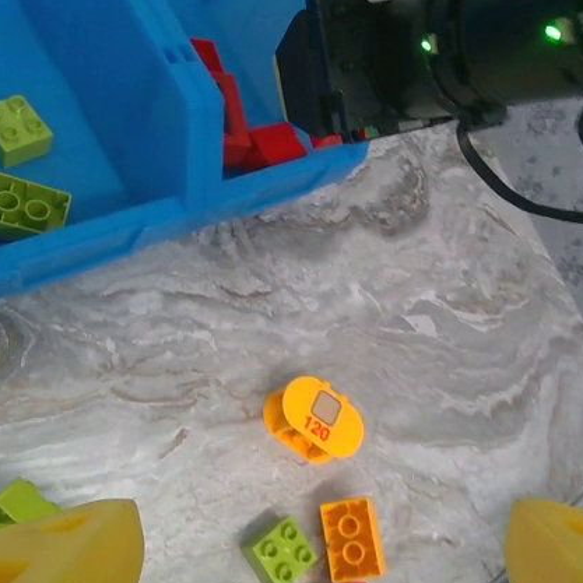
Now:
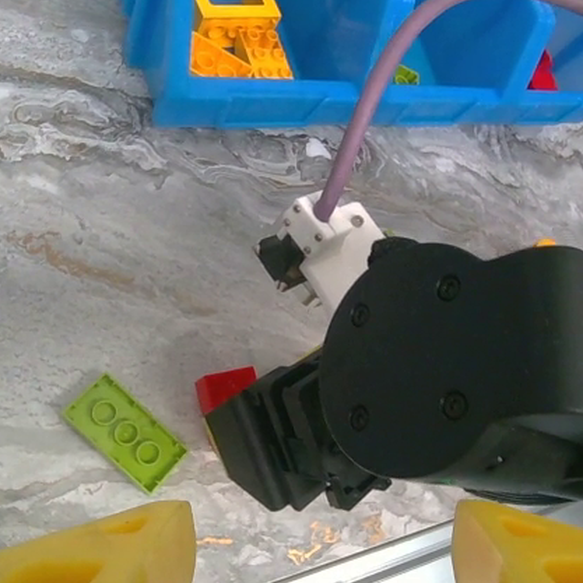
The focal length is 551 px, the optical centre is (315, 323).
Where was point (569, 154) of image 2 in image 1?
[344, 215]
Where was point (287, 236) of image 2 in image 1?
moved
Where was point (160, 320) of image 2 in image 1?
out of view
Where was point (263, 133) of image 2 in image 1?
out of view
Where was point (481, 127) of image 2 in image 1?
[203, 224]
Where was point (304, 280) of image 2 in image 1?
out of view
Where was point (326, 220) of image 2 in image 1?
moved
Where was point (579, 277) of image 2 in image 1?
moved
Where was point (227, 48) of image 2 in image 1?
out of view
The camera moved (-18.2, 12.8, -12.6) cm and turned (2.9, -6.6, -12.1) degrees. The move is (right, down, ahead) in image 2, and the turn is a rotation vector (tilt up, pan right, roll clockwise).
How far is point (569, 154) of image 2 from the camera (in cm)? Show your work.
Same point in image 1: (344, 215)
Lens distortion: small
Without the rotation = (344, 215) rotated by (-2.9, 6.6, 12.1) degrees = (427, 257)
Parallax in x = 427 − 569 = -142 px
Pixels from centre = 427 − 315 = 112 px
Depth = (focal length × move right − pixels from centre × move ahead) / parallax = (551 × (-18.2) − 112 × (-12.6)) / (-142) = (-10028.2 − (-1411.2)) / (-142) = -8617 / (-142) = 60.7 cm
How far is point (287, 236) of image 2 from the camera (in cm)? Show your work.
Same point in image 1: it moved, so can't triangulate
Estimated depth ≈ 23.1 cm
